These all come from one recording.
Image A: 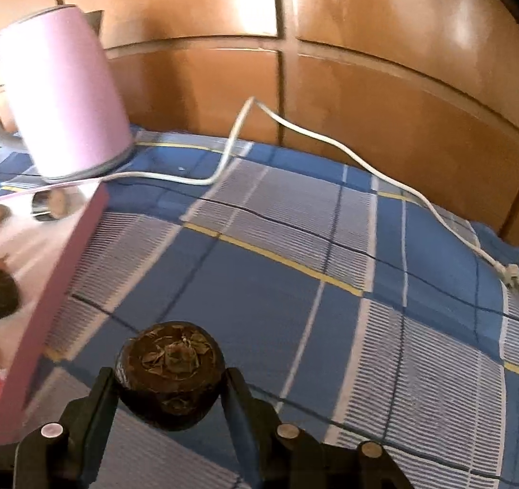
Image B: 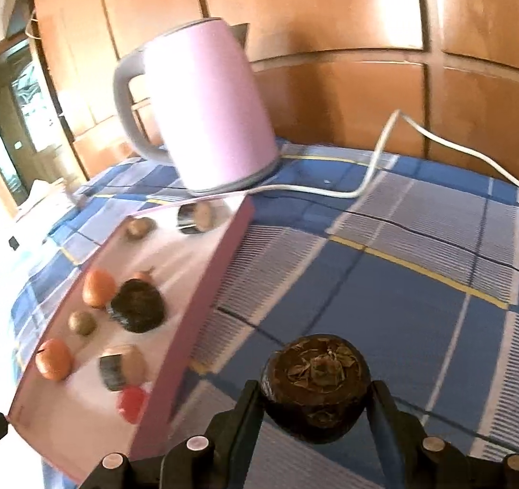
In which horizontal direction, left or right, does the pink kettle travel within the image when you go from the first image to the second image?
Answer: right
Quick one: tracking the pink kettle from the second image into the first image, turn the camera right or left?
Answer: left
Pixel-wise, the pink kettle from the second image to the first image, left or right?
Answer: left
